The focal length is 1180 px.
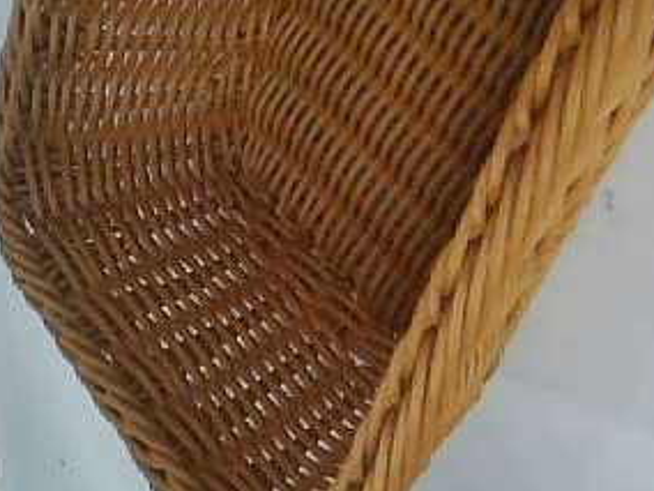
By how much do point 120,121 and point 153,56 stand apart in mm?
24

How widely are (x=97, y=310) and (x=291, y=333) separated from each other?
0.058 meters

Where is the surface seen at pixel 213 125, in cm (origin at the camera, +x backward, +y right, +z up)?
(-39.6, -3.8, 4.0)

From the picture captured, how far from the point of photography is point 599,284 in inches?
12.29

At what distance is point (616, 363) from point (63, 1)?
18.5 cm

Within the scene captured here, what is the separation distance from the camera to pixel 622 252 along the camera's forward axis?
305 mm

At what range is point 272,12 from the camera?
376 millimetres

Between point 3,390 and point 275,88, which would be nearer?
point 275,88

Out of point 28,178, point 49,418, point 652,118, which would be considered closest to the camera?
point 652,118

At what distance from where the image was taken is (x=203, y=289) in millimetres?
371

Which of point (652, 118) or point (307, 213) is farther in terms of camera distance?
point (307, 213)

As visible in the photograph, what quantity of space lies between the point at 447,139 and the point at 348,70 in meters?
0.044

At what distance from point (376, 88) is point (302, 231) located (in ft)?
0.191

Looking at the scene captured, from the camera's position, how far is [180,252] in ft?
1.242

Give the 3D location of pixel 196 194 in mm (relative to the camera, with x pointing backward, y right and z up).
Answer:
(-395, -43, 17)

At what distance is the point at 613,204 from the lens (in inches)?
12.01

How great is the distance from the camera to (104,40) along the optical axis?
355 millimetres

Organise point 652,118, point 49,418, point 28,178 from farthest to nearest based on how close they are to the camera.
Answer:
point 49,418 > point 28,178 > point 652,118

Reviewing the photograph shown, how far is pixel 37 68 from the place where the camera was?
1.151ft

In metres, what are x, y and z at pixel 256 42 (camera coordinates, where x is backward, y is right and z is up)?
(-0.382, -0.023, 0.066)

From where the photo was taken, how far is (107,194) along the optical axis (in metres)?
0.381

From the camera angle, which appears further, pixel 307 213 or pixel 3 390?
pixel 3 390
